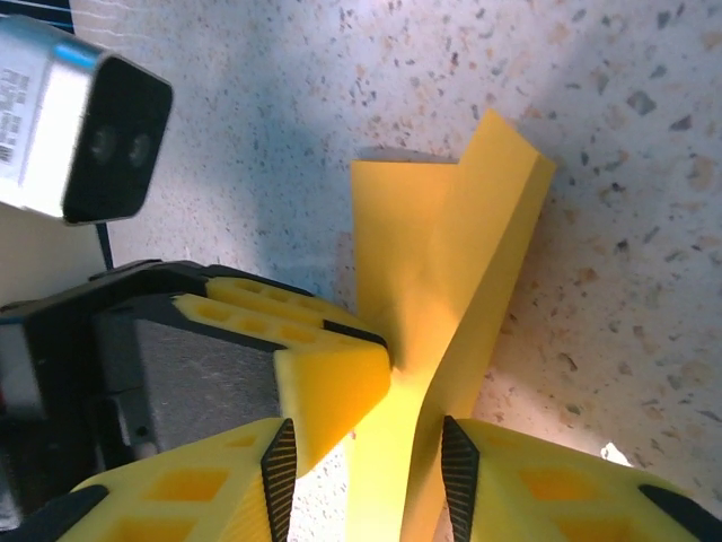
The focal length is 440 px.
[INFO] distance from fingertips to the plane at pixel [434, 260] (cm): 4.8
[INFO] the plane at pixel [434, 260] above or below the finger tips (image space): above
